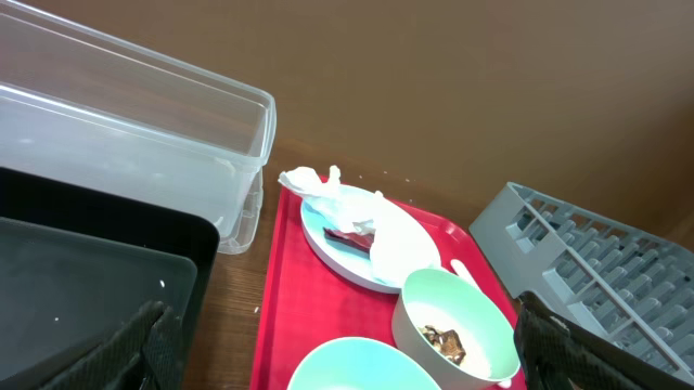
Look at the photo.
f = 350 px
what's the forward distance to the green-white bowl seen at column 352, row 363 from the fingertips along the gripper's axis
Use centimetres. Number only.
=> 9.9
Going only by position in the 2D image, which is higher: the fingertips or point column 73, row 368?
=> the fingertips
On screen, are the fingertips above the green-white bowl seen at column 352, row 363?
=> yes
